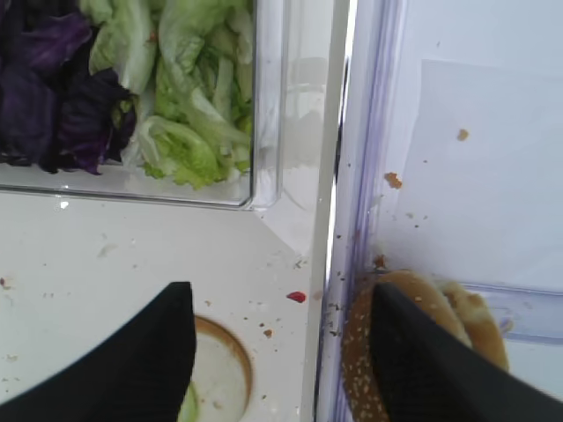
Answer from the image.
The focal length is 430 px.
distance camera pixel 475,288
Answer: Approximately 26.2 centimetres.
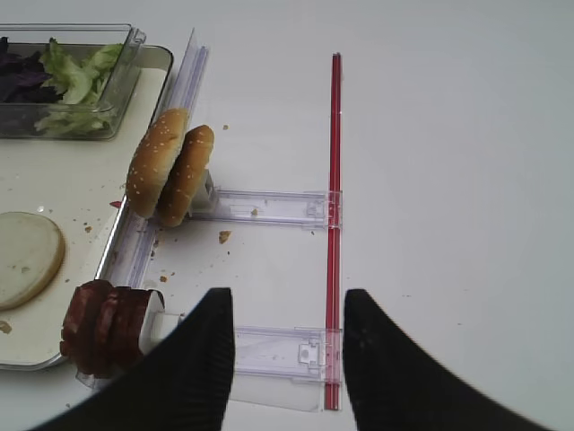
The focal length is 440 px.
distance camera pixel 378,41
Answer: Approximately 55.1 centimetres.
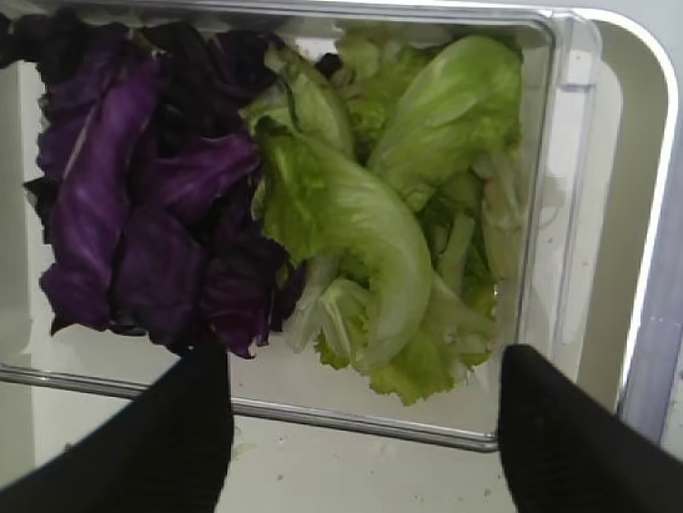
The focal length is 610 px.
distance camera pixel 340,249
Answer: Approximately 19.8 centimetres.
